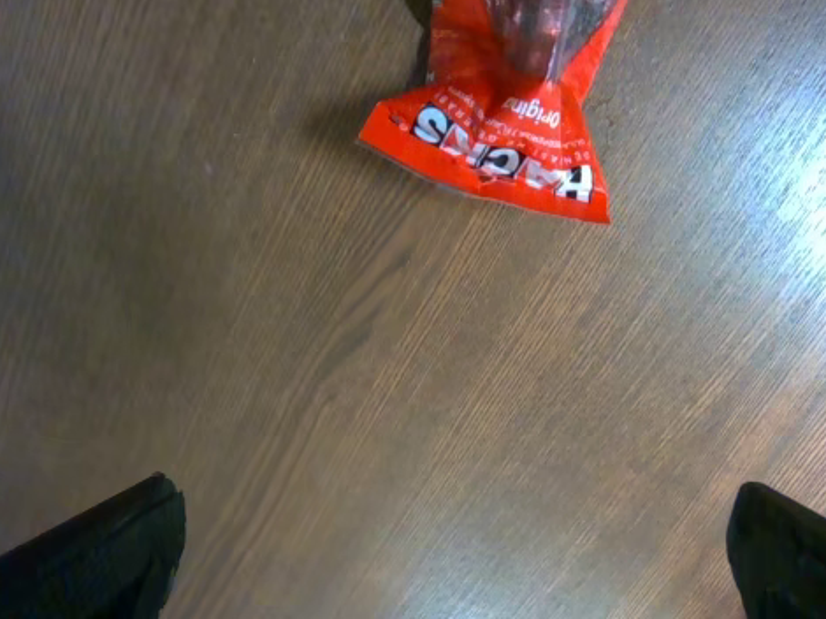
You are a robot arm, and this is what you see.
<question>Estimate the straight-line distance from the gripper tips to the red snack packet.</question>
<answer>~18.5 cm</answer>
